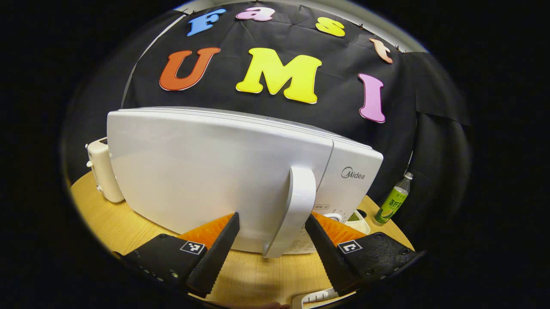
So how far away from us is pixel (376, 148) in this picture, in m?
0.514 meters
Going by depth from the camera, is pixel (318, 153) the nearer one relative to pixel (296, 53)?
Yes
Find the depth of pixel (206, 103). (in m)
0.474 meters
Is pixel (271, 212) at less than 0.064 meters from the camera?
No
